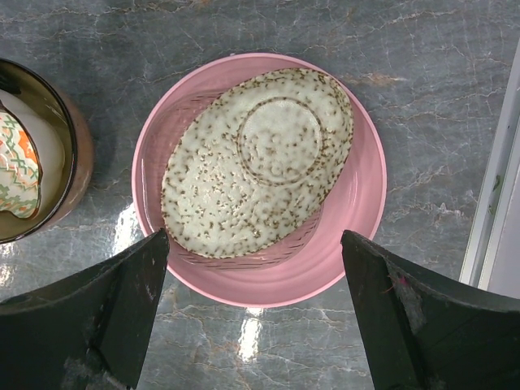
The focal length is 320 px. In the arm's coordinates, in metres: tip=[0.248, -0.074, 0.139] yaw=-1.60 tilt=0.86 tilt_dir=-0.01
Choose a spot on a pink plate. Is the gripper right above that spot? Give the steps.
Pink plate: at (353, 206)
Going straight down, the gripper lands at: (259, 220)
Gap right in the image ≈ 0.079 m
Gap up in the image ≈ 0.010 m
Image right, in the arm's axes = (cos(yaw), sin(yaw)) = (cos(-1.60), sin(-1.60)) = (-0.029, -1.000)
Image up, in the arm's axes = (-sin(yaw), cos(yaw)) = (1.000, -0.029)
Move = gap right × image right + gap up × image up = 0.079 × (-0.029, -1.000) + 0.010 × (1.000, -0.029) = (0.008, -0.079) m
Goal = tip + move = (0.248, -0.074) + (0.008, -0.079) = (0.256, -0.153) m
Length of the move = √(0.008² + (-0.079)²) = 0.079 m
Lined up (within 0.02 m)? 0.079 ≥ 0.02, so no
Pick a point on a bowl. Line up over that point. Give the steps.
Bowl: at (53, 111)
Going straight down, the gripper lands at: (259, 220)
Gap right in the image ≈ -0.143 m
Gap up in the image ≈ 0.081 m
Image right, in the arm's axes = (cos(yaw), sin(yaw)) = (cos(-1.60), sin(-1.60)) = (-0.029, -1.000)
Image up, in the arm's axes = (-sin(yaw), cos(yaw)) = (1.000, -0.029)
Move = gap right × image right + gap up × image up = -0.143 × (-0.029, -1.000) + 0.081 × (1.000, -0.029) = (0.085, 0.141) m
Goal = tip + move = (0.248, -0.074) + (0.085, 0.141) = (0.333, 0.067) m
Length of the move = √(0.085² + 0.141²) = 0.165 m
Lined up to begin with (within 0.02 m)? 0.165 ≥ 0.02, so no
